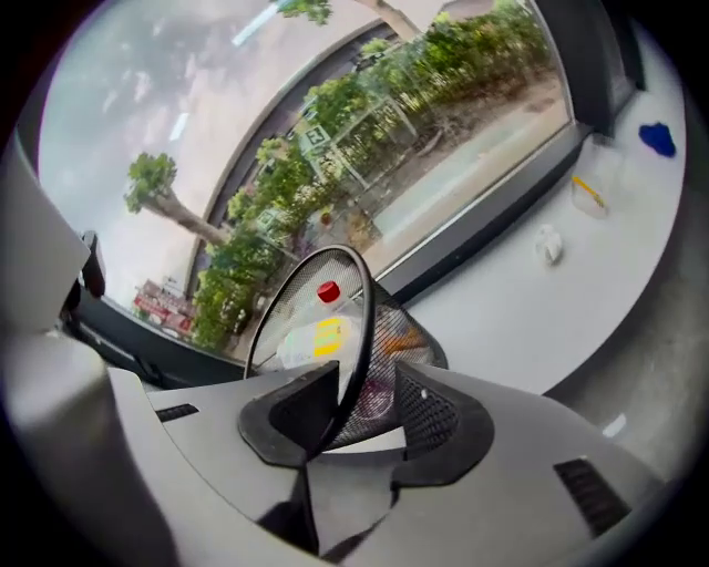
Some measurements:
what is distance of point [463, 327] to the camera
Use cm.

~28.4 cm

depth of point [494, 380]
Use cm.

~20.4 cm

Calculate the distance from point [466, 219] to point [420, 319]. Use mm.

~243 mm

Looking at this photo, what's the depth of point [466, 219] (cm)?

~31.2 cm

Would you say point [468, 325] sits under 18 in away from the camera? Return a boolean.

True

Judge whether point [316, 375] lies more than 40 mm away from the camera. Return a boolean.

True

